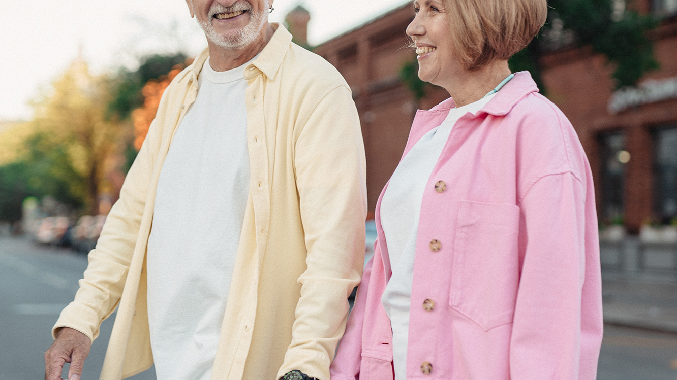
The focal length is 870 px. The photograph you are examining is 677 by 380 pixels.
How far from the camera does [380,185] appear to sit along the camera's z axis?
29.5 m

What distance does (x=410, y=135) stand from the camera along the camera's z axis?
226cm

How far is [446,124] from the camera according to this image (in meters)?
2.14

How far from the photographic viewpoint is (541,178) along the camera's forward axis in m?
1.74

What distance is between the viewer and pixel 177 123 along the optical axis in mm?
2501

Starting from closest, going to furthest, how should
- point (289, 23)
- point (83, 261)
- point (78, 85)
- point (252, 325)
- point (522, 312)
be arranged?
point (522, 312)
point (252, 325)
point (289, 23)
point (83, 261)
point (78, 85)

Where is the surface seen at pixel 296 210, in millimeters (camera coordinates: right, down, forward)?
(-110, 55, 2280)

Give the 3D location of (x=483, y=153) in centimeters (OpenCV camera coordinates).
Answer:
(31, -8, 187)

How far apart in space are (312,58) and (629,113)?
19.8 m

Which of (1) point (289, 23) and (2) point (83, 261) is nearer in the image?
(1) point (289, 23)

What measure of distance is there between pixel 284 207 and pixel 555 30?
14.4 metres

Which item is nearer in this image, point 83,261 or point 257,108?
point 257,108

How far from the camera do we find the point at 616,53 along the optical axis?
15.1 meters

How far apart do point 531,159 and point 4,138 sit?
244 ft

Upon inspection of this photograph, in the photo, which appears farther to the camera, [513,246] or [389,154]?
[389,154]

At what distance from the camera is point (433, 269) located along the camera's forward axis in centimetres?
188

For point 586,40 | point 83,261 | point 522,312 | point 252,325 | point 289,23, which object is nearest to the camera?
point 522,312

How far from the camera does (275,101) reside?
2.32m

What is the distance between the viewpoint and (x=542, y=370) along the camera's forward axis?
168cm

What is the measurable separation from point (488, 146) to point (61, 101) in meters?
59.8

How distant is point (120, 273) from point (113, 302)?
0.09 m

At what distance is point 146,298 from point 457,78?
1.09 meters

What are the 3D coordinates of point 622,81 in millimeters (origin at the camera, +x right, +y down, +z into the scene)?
(5152, -1974, 15581)
